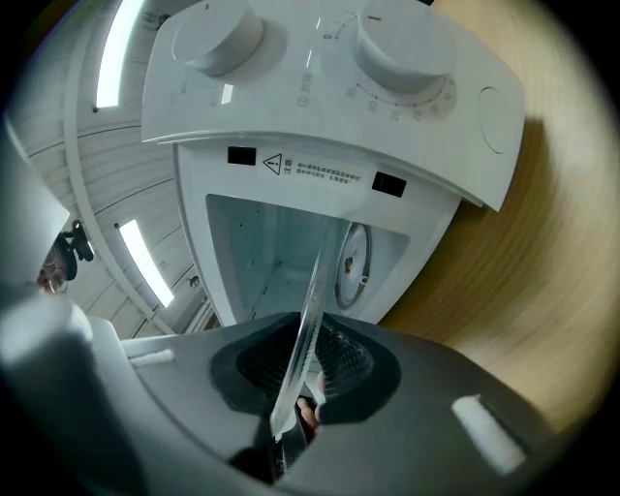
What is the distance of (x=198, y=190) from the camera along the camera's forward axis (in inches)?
3.91

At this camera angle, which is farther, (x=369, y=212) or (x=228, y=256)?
(x=228, y=256)

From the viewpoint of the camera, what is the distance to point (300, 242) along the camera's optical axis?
16.45 inches

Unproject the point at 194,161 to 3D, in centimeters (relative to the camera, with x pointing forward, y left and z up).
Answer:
(8.6, 8.8, 6.4)

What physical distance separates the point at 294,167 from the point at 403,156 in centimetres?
6.6

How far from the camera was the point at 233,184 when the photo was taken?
0.10m

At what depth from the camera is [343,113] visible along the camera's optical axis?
62mm

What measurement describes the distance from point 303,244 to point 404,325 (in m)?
0.32

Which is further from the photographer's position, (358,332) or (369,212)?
(369,212)

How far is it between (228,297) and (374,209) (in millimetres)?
200

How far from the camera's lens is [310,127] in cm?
6.9

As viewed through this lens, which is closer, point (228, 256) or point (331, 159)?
point (331, 159)

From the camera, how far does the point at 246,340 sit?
0.06 metres

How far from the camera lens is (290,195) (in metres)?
0.10

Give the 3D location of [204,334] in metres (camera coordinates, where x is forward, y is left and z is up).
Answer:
(0.060, 0.055, -0.048)

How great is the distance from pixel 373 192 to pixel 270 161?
0.226 ft

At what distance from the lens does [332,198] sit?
9.3cm
